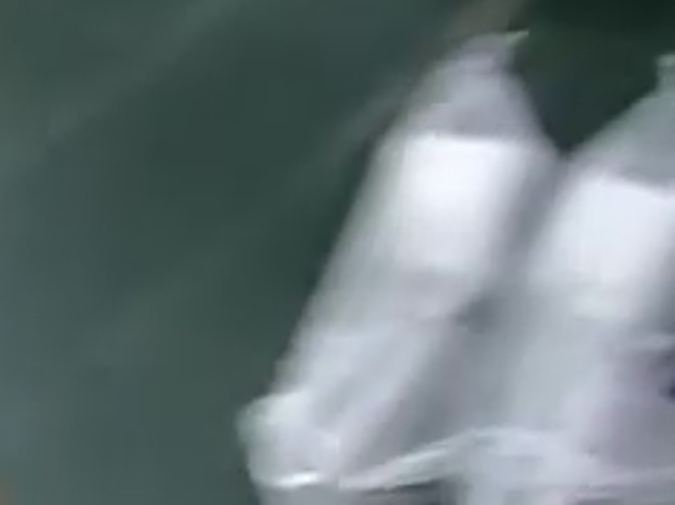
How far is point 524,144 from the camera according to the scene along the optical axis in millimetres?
594

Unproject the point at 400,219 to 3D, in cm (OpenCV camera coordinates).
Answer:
(2.2, -1.2, 59.9)

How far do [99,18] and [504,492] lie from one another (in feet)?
1.528

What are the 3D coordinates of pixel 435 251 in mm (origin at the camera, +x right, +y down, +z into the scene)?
(34, 0, 592)

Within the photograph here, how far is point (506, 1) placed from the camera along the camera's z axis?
77.7 cm

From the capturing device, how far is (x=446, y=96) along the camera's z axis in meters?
0.601

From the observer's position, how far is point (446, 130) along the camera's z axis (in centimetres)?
60.0

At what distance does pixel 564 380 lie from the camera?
0.563m

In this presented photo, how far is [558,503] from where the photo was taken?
541mm

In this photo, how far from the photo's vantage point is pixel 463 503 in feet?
1.761

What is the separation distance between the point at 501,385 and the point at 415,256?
58 mm

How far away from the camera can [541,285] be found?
579 mm

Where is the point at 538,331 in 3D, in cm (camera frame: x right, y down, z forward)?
(6.8, 2.7, 57.3)

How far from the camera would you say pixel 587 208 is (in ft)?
1.908

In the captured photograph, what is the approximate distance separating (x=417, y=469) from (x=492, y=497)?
27 mm

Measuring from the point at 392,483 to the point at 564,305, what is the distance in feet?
0.281
